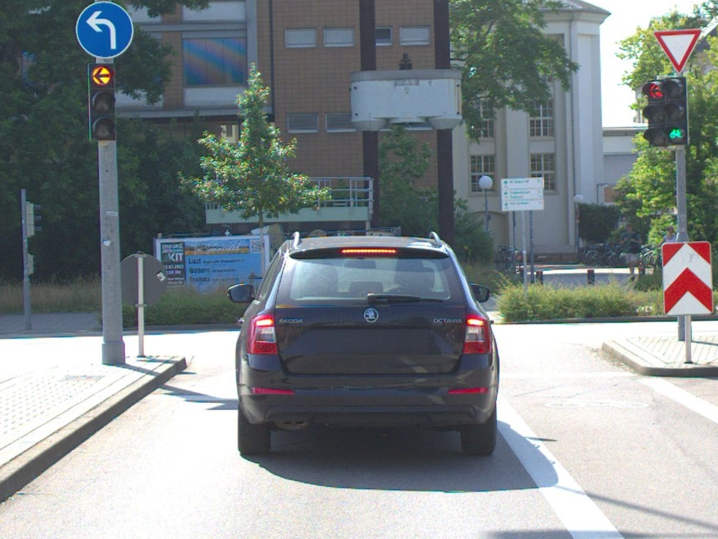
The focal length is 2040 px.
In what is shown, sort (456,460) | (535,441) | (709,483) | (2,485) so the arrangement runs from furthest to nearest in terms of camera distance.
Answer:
(535,441) > (456,460) > (709,483) > (2,485)

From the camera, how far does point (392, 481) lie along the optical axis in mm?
12360

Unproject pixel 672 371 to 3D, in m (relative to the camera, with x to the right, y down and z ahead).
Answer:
(3.24, 1.05, 21.04)

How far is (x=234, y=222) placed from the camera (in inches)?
2361

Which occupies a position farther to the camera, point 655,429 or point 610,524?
point 655,429

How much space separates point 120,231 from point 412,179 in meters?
10.9

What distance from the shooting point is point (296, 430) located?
13541 millimetres

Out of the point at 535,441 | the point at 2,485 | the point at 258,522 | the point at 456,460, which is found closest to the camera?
the point at 258,522

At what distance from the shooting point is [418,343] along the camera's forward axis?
42.0ft

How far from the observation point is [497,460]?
1355 centimetres

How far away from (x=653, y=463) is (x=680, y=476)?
2.42ft

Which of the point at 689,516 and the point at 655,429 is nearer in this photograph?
the point at 689,516

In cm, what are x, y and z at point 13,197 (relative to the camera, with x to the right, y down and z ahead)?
(-1026, -213, 6081)

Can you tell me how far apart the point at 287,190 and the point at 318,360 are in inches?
1422

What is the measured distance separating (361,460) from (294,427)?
55 cm

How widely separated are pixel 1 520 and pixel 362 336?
3.10 metres

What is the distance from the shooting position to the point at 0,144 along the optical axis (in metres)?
58.9

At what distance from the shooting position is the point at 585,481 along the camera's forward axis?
12379 mm

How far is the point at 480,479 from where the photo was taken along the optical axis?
12.5m

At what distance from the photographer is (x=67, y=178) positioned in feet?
198

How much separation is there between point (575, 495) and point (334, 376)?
188 cm

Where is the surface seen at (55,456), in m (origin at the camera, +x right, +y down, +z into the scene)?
(-1.89, 1.15, 12.75)
